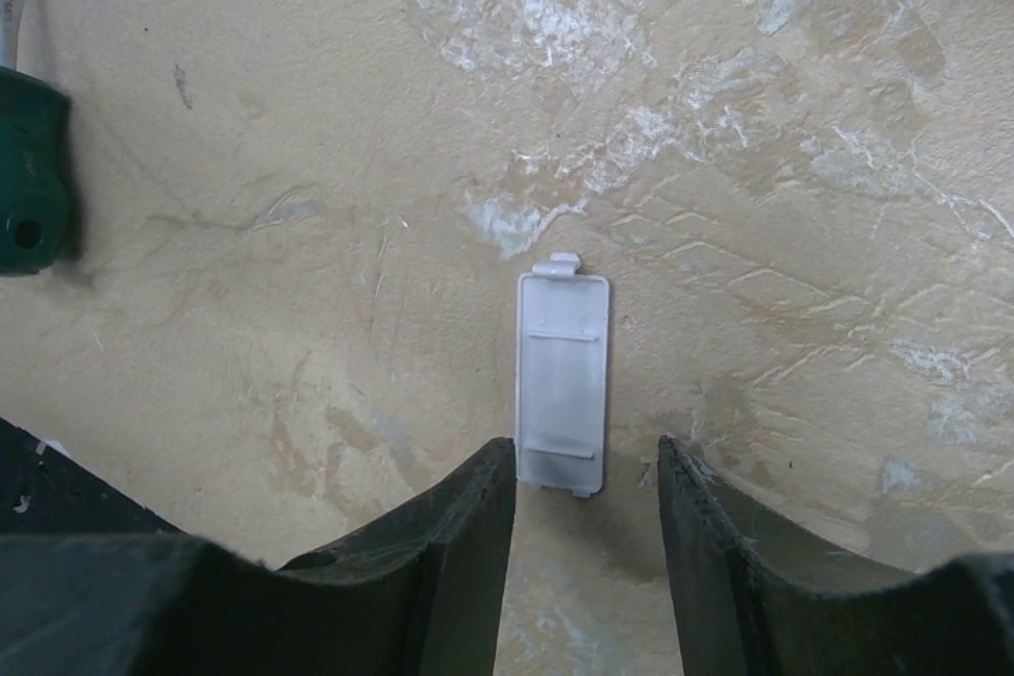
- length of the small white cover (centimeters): 6.1
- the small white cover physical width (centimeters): 2.4
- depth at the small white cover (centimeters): 15.4
